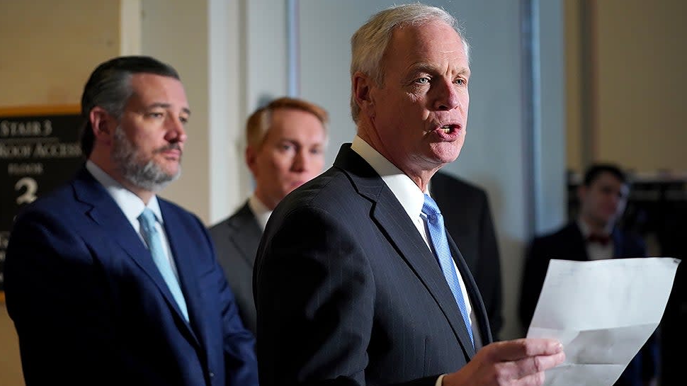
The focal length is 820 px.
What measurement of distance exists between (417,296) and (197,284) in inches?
41.0

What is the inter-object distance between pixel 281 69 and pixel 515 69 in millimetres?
1390

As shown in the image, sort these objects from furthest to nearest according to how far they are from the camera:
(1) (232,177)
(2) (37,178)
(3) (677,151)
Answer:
(3) (677,151), (1) (232,177), (2) (37,178)

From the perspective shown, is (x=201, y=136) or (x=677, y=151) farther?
(x=677, y=151)

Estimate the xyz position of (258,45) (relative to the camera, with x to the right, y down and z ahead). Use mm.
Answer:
(-393, -684, 3825)

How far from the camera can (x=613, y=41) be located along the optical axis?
767 centimetres

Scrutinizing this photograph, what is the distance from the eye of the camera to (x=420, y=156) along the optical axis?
1591 millimetres

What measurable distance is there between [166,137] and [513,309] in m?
2.98

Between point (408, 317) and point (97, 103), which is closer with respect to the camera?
point (408, 317)

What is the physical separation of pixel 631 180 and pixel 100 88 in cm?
429

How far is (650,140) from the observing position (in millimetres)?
7493

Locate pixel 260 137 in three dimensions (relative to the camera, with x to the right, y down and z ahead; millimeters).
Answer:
(-326, -216, 3225)

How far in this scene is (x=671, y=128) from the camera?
292 inches

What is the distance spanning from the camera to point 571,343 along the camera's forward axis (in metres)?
1.49

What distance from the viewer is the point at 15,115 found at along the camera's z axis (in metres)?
3.14

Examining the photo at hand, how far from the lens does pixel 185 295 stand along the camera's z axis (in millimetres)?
2299

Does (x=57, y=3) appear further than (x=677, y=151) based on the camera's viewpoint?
No

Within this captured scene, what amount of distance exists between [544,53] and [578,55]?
3.16 metres

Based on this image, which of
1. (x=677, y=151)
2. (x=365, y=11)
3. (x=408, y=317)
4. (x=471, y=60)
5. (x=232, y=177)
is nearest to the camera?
(x=408, y=317)

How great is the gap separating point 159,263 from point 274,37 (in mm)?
1933

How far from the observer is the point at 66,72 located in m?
3.13

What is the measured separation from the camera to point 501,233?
483cm

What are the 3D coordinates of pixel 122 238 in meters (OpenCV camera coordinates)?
(-0.59, 0.12, 2.21)
